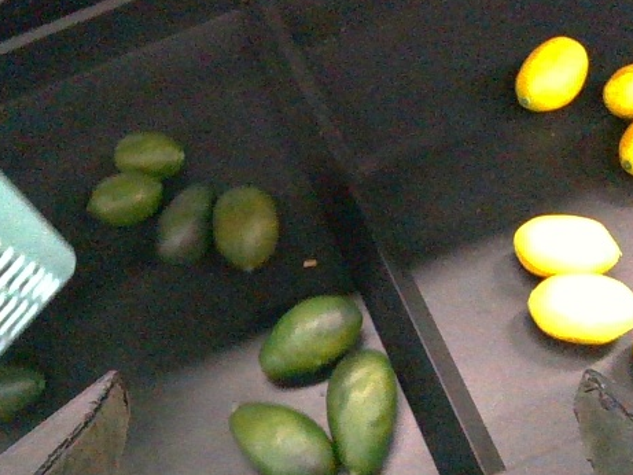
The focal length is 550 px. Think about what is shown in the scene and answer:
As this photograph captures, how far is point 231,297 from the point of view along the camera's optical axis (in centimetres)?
54.0

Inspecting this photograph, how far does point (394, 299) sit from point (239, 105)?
13.06 inches

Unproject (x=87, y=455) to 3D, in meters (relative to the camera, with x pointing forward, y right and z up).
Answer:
(0.085, -0.037, -0.035)

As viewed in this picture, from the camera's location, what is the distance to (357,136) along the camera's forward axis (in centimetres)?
61.9

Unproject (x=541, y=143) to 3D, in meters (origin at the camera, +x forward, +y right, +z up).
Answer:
(0.585, 0.235, 0.098)

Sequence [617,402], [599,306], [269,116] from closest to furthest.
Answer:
[617,402]
[599,306]
[269,116]

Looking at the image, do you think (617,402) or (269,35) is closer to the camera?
(617,402)

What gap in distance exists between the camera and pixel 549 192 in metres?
0.55

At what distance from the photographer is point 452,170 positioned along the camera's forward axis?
0.58 m

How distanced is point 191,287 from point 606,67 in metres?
0.51

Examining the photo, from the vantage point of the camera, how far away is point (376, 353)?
45.4 centimetres

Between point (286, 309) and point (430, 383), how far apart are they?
0.16m

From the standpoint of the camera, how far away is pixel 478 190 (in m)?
0.56

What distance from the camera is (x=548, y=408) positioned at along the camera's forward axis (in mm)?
444

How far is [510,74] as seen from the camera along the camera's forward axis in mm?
640

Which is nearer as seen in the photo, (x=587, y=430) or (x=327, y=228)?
(x=587, y=430)

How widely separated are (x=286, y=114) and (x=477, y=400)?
38.0cm

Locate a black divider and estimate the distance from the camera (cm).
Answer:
[390,313], 48.5 cm
